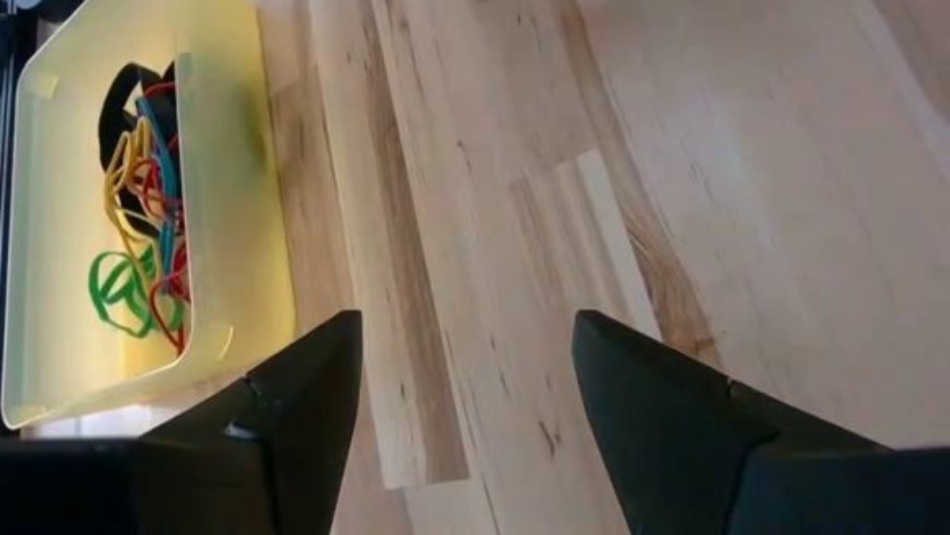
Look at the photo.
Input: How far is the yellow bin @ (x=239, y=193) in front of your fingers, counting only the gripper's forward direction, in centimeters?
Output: 16.3 cm.
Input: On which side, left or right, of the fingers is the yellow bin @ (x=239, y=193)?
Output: Left.
